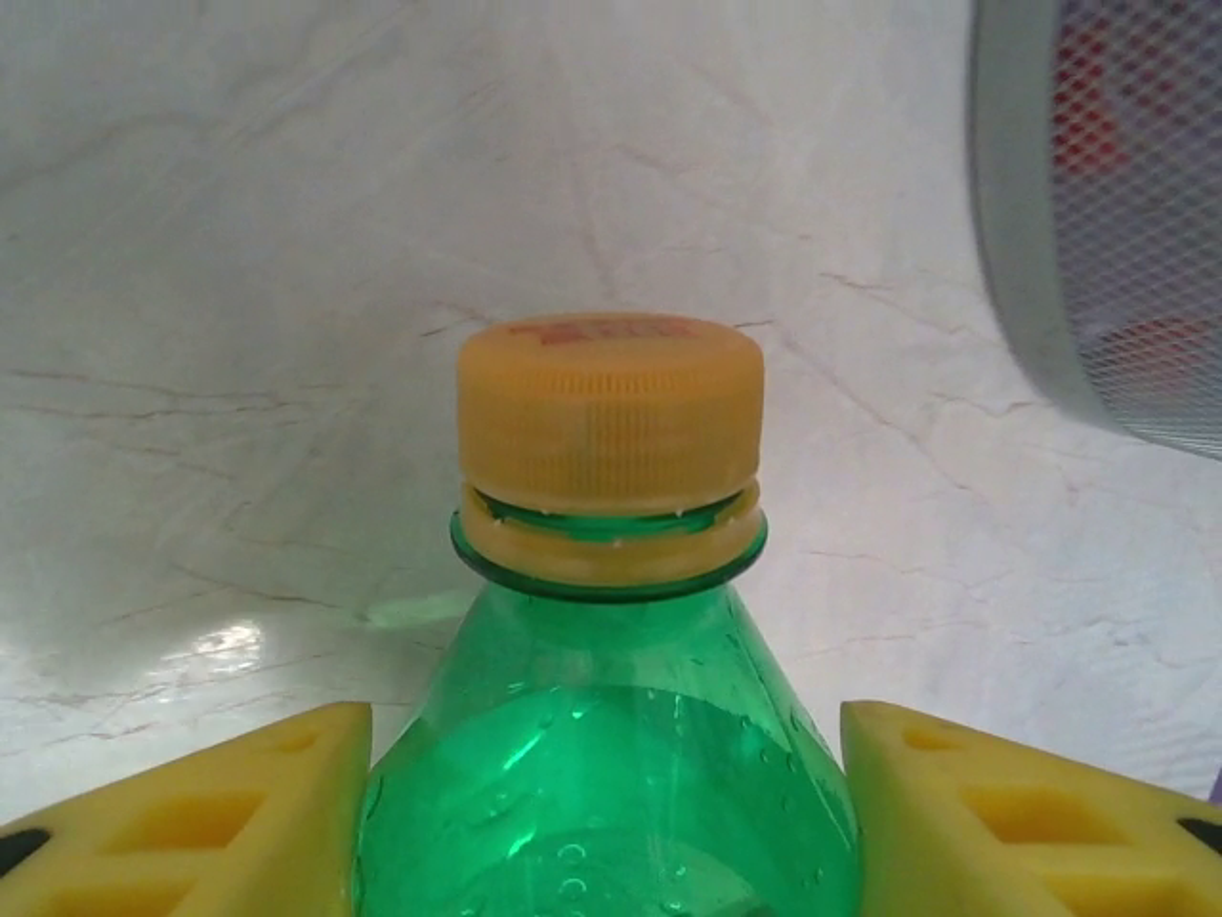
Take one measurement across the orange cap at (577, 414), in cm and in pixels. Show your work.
True size: about 3.2 cm
Edges: (459, 414), (760, 414)
Size in the image = 760 - 459 = 301 px
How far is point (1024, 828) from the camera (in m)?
0.07
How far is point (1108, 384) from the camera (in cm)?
17.4
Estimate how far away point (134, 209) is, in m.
0.09
